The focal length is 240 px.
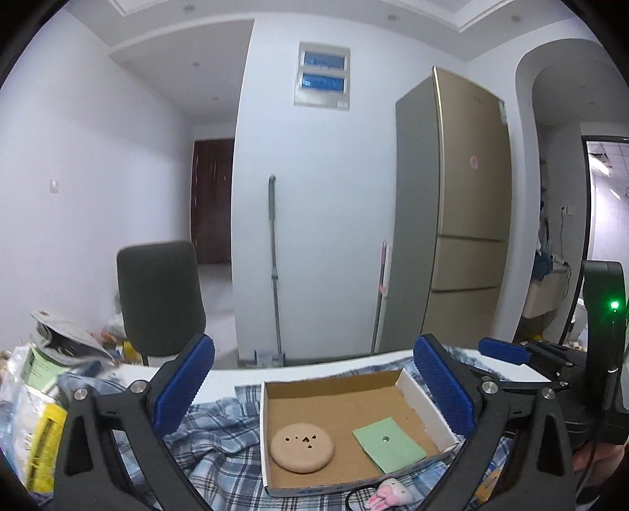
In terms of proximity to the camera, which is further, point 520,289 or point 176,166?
point 176,166

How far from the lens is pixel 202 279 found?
334.6 cm

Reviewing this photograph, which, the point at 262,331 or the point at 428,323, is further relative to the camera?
the point at 262,331

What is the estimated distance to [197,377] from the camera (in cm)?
8.4

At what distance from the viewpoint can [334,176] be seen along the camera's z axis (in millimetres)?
1306

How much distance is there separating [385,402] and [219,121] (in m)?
4.28

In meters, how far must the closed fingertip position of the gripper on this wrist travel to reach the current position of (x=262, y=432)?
0.21

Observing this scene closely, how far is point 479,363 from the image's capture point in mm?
399

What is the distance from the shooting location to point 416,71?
116.8cm

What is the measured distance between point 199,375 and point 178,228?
3770 millimetres

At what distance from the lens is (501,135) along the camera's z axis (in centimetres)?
84.3

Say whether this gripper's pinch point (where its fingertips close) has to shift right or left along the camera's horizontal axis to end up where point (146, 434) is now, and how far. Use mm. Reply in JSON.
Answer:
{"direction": "left", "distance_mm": 45}

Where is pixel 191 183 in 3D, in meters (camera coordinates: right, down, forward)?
(-2.078, -1.384, 3.544)

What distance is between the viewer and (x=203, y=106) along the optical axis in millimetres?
2561

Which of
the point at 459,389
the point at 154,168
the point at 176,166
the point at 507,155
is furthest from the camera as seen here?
the point at 176,166

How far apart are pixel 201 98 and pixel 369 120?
238.8 centimetres

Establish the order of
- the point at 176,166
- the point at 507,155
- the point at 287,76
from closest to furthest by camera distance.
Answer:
the point at 507,155 → the point at 287,76 → the point at 176,166

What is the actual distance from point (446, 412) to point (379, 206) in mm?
1412

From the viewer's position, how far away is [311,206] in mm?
1329

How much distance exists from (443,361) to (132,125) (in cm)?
275.7

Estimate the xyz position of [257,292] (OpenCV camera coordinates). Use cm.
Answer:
(-33.7, 15.9, 140.0)

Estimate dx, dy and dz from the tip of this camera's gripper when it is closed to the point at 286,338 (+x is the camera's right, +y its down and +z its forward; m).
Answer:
(-0.175, 0.432, 1.363)

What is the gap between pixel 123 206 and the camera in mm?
1735

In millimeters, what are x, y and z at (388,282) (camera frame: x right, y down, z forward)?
(476, 110, 1499)

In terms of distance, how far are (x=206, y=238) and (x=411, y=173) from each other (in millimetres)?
3525

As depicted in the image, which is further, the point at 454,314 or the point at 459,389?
the point at 454,314

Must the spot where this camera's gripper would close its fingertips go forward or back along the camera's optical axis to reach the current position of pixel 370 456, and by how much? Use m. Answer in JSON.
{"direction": "forward", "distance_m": 0.106}
